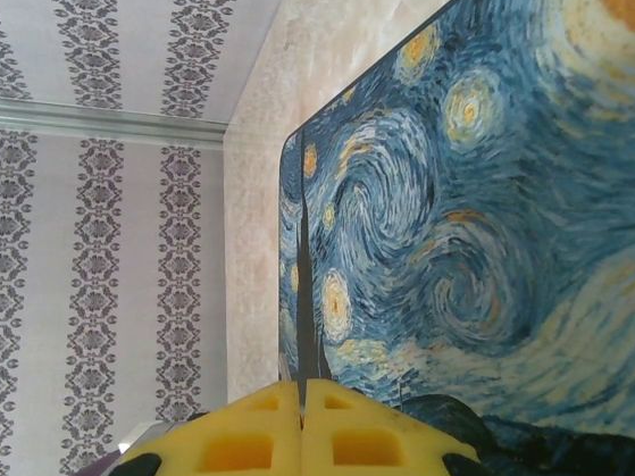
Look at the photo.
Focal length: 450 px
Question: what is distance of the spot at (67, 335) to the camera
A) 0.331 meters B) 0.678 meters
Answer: B

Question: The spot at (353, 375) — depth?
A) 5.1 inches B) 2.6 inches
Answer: A

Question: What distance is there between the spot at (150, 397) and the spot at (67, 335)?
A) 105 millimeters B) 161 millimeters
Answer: B

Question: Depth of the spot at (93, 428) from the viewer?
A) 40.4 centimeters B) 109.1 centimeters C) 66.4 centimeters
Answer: C

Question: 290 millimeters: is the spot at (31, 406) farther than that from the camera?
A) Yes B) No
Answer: A

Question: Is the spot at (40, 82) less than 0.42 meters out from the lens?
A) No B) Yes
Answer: A

